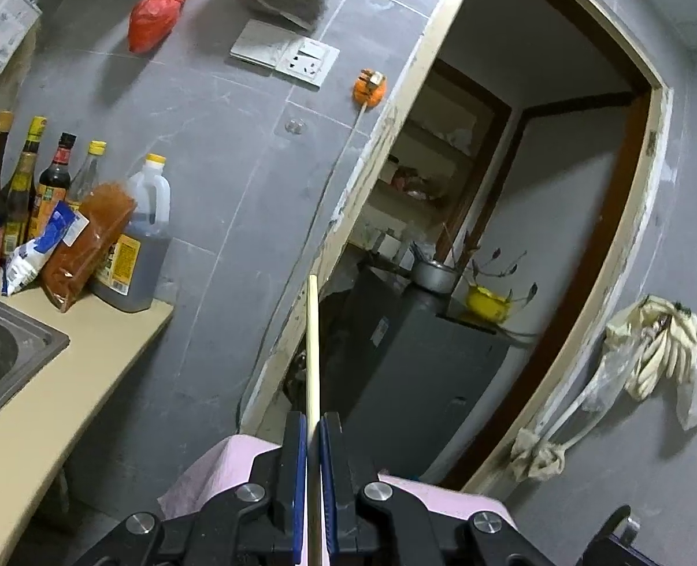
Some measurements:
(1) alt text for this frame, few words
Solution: Gripper in a kitchen facing a doorway
(2) Which one's further back, the point at 369,480 or the chopstick at 313,391? Use a full sentence.
Solution: For the point at 369,480 versus the chopstick at 313,391, the deeper object is the chopstick at 313,391.
(3) The point at 449,388 or the point at 126,157: which one is nearer the camera? Use a full sentence.
Solution: Between the point at 126,157 and the point at 449,388, the nearer to the camera turns out to be the point at 126,157.
(4) Which of the two, the point at 359,387 or the point at 458,83, is further from the camera? Use a full sentence.
Solution: Ranking the point at 359,387 and the point at 458,83 by depth, the farther comes out as the point at 458,83.
(5) How much is the distance from the chopstick at 313,391 to the point at 449,388? Report lengths in millimetres. Use a full sentence.
Solution: The point at 449,388 lies at a distance from the chopstick at 313,391 of about 1186 millimeters.
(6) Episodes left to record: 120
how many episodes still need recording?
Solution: There are 120 episodes left to record.
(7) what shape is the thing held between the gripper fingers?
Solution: It's long, thin and straight.
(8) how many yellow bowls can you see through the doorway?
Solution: There is one yellow bowl.
